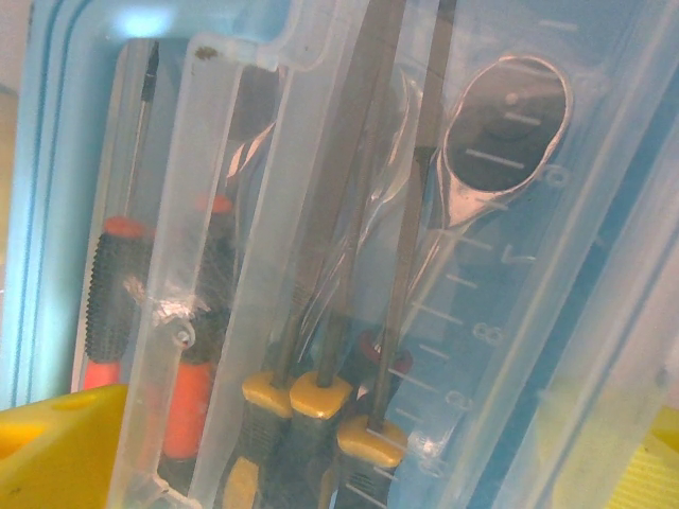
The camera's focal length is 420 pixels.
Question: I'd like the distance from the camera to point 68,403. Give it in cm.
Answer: 7.9 cm

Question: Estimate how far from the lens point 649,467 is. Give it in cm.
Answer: 6.2 cm

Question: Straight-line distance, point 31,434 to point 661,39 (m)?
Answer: 0.187 m

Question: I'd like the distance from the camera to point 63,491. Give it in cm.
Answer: 6.6 cm

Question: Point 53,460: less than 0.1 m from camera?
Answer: yes

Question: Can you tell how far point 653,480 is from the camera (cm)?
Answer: 6.1 cm

